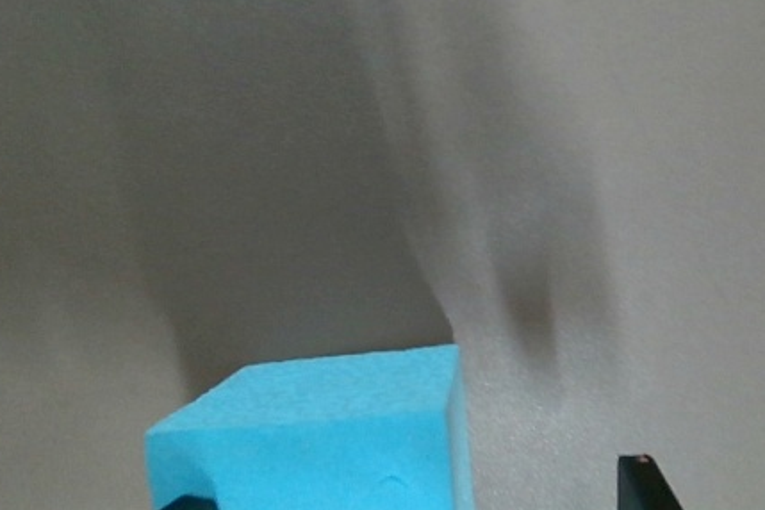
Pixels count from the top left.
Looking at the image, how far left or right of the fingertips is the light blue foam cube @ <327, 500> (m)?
left by 0.015 meters
